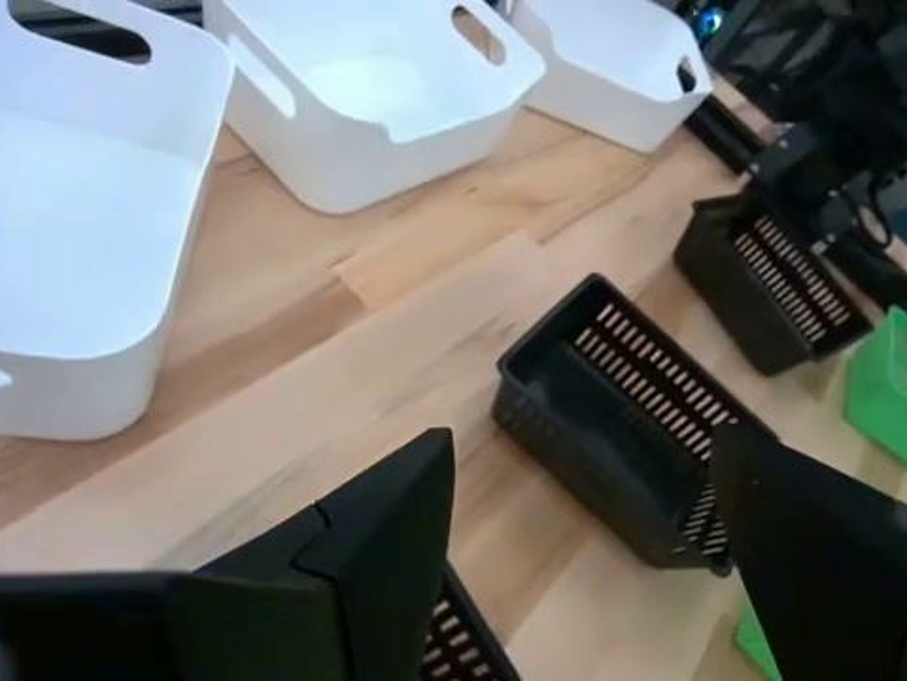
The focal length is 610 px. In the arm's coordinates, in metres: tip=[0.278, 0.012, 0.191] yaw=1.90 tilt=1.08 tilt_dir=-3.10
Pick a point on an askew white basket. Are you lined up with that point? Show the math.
Askew white basket: pixel (68, 133)
Where the gripper would land if lowered vertically: (319, 659)
Offset right in the picture ≈ -0.187 m
Offset up in the picture ≈ 0.242 m
Picture right, in the arm's axes = (cos(yaw), sin(yaw)) = (cos(1.90), sin(1.90)) = (-0.323, 0.946)
Picture up, in the arm's axes = (-sin(yaw), cos(yaw)) = (-0.946, -0.323)
Move = offset right * picture right + offset up * picture up = -0.187 * (-0.323, 0.946) + 0.242 * (-0.946, -0.323) = (-0.169, -0.255) m
Target = tip + move = (0.278, 0.012) + (-0.169, -0.255) = (0.109, -0.243) m
Distance to move = sqrt((-0.169)^2 + (-0.255)^2) = 0.306 m
Lined up (within 0.02 m)? 0.306 >= 0.02, so no
